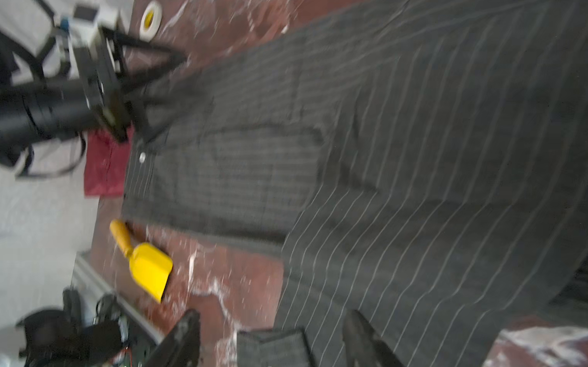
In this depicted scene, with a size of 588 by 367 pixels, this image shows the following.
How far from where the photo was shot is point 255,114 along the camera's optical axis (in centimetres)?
31.2

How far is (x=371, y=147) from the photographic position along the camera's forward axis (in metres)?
0.23

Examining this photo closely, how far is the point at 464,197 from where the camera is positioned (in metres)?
0.19

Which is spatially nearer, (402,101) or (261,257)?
(402,101)

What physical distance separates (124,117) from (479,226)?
0.32 metres

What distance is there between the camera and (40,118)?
22.7cm

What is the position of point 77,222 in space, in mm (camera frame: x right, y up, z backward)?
(-563, -94, -622)

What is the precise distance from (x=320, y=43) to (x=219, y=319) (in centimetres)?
33.0

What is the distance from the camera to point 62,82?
9.35 inches

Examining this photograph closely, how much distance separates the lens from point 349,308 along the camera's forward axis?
239 millimetres

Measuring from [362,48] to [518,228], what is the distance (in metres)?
0.17

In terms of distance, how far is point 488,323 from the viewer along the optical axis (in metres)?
0.19

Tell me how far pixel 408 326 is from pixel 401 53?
0.20m

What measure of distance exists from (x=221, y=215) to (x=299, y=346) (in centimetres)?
16.4

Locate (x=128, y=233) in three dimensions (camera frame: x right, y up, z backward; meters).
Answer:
(-0.317, -0.089, -0.467)

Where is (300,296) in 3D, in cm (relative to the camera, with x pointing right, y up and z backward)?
(0.4, -10.6, -26.7)

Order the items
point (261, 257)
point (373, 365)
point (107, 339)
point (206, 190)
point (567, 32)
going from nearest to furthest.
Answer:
point (373, 365)
point (567, 32)
point (261, 257)
point (206, 190)
point (107, 339)

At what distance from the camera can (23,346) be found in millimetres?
316

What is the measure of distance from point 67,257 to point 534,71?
2.902ft

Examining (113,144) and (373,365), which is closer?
(373,365)

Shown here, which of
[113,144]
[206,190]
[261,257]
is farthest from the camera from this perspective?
[113,144]

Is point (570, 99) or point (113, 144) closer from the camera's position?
point (570, 99)

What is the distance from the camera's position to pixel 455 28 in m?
0.19
